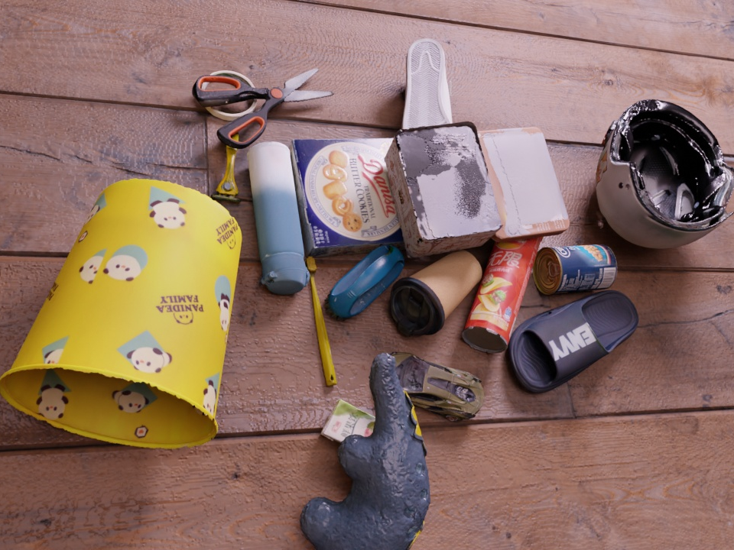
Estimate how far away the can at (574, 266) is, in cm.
111.8
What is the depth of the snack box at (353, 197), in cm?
106.5
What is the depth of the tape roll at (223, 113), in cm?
108.4
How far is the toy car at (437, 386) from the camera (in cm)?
98.4
